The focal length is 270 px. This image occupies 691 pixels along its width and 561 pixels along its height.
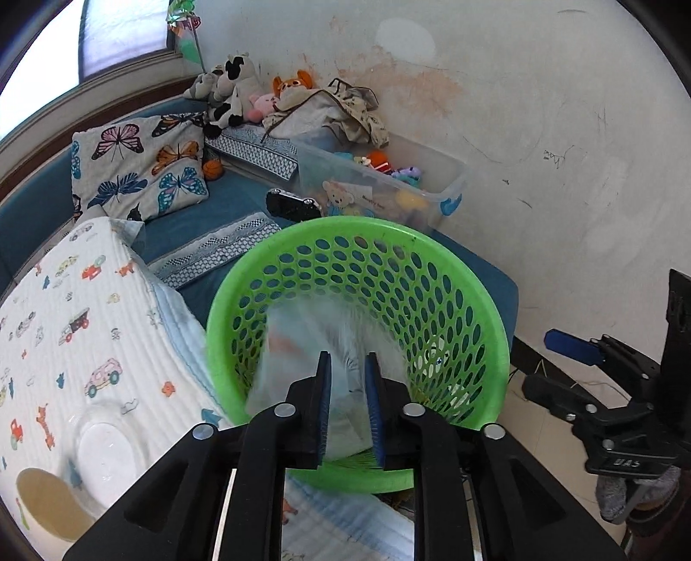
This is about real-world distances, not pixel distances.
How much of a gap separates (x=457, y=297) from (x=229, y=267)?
569mm

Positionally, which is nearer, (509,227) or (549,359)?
(509,227)

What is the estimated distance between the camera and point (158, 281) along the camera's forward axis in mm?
243

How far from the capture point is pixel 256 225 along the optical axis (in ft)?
2.445

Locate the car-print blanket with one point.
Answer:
(86, 311)

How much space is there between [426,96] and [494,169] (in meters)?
0.290

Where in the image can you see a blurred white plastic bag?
(302, 345)

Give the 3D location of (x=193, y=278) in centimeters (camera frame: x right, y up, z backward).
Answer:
(-39.1, 4.1, -61.1)

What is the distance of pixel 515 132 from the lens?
1.655 feet

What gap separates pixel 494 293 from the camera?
0.699 m

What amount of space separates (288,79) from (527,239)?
1.030 meters

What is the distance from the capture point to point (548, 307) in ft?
2.373

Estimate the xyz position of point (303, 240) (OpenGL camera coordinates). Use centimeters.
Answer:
(-4.4, 5.8, -28.1)

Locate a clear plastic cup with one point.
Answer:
(103, 452)

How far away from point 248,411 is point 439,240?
789mm

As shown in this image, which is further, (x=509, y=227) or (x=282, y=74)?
(x=282, y=74)

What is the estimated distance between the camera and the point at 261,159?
81.5cm

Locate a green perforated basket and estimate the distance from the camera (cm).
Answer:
(457, 311), 28.5 cm

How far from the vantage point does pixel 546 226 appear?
1.968 ft

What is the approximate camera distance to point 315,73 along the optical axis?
2.352 feet

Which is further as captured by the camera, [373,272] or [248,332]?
[373,272]
